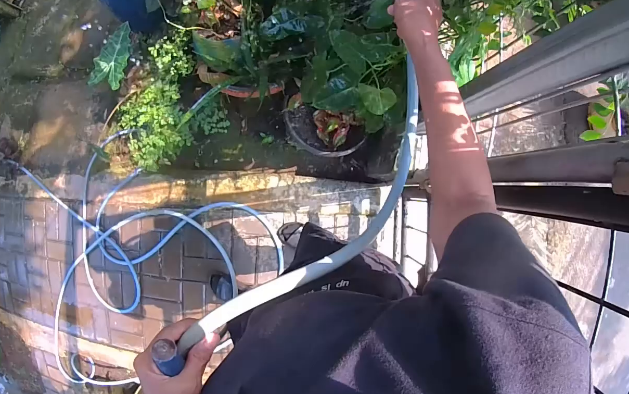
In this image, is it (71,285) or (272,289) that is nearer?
(272,289)

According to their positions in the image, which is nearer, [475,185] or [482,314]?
[482,314]

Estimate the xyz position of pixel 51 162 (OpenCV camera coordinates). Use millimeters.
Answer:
(-1300, -219, 1195)

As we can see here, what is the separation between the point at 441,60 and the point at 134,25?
1135mm

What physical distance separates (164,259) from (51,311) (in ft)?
2.681

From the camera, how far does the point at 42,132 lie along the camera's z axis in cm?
116.5

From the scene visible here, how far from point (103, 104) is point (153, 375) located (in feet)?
4.626

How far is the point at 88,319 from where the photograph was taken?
1200 millimetres

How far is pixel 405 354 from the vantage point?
0.175 m

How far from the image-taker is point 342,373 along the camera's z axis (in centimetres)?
18.6

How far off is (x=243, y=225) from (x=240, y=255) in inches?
5.00

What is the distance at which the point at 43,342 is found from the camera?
1185 millimetres

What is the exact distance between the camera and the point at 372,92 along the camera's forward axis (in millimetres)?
680

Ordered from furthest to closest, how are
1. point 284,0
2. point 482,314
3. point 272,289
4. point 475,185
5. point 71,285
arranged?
point 71,285 > point 284,0 > point 475,185 > point 272,289 > point 482,314

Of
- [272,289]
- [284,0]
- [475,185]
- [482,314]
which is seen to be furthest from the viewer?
[284,0]

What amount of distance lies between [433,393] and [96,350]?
1770 millimetres

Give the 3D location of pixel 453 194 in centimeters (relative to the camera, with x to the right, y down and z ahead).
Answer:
(15.7, -0.5, 33.7)

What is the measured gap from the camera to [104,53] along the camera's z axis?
0.814m

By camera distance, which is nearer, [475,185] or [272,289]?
[272,289]

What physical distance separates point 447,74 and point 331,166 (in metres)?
1.005

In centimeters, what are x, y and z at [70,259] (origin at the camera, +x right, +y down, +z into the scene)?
(-117.7, 26.8, 119.0)

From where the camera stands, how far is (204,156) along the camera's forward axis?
133.3 centimetres

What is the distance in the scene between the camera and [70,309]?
46.77 inches
